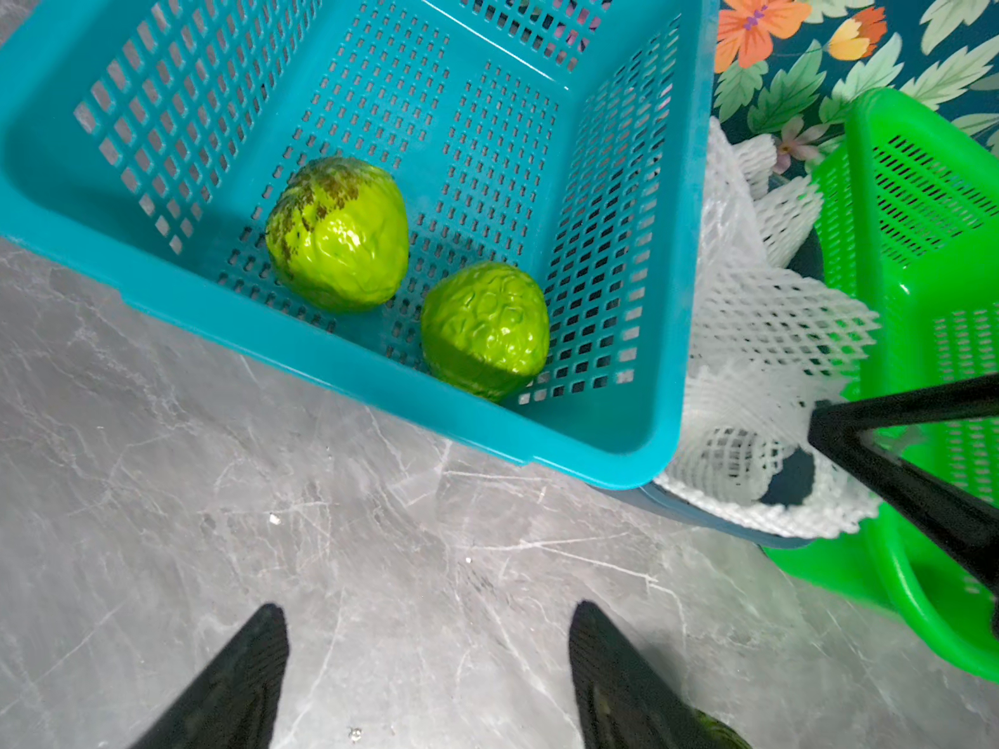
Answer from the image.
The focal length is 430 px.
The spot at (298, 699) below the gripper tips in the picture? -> yes
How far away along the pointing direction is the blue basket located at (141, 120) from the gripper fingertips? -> 16 centimeters
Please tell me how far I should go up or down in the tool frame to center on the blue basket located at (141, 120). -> 10 centimeters up
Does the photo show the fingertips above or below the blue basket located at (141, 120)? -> below
